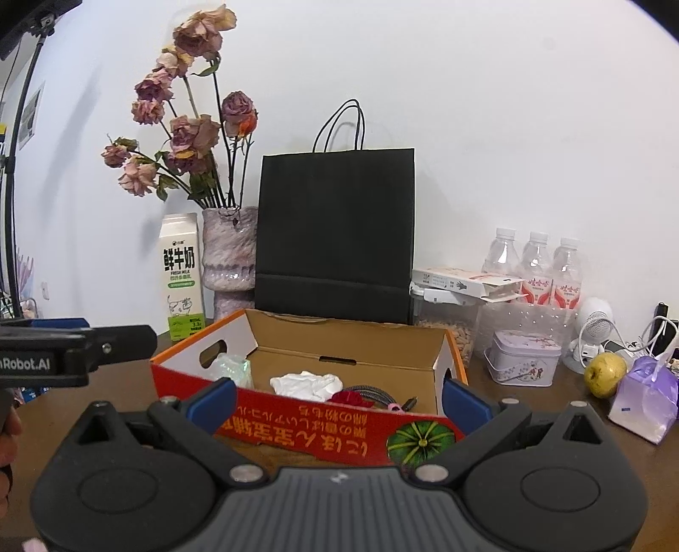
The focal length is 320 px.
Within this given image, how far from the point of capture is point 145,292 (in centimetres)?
75.9

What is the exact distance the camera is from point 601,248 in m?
0.423

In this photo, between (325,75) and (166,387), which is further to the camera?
(325,75)

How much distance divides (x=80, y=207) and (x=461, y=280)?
3.908 ft

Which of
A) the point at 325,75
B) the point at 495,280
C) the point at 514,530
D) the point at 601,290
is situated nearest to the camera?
the point at 514,530

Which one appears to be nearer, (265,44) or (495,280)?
(495,280)

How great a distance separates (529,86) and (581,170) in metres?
0.179

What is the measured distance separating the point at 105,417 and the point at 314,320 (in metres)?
0.411

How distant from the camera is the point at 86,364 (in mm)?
101

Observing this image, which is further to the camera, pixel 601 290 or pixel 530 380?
pixel 601 290

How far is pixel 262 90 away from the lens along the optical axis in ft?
1.745

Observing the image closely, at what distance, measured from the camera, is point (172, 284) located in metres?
0.507

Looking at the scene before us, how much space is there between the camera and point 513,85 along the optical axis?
15.72 inches

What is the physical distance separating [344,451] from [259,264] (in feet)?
1.120

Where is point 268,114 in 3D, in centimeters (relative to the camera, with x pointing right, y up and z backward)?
(-14.6, 38.6, -54.4)

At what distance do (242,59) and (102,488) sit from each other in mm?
778

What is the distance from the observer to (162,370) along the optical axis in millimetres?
286

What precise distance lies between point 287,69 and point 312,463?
2.224 ft

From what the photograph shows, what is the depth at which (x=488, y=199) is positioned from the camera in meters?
0.476

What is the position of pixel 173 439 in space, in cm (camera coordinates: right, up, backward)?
(-4.1, -3.3, -6.5)

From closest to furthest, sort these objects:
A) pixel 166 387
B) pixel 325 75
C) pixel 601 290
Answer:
1. pixel 166 387
2. pixel 601 290
3. pixel 325 75

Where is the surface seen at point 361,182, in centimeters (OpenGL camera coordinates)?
(2.9, 17.5, -42.5)

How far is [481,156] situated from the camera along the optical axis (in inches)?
18.06
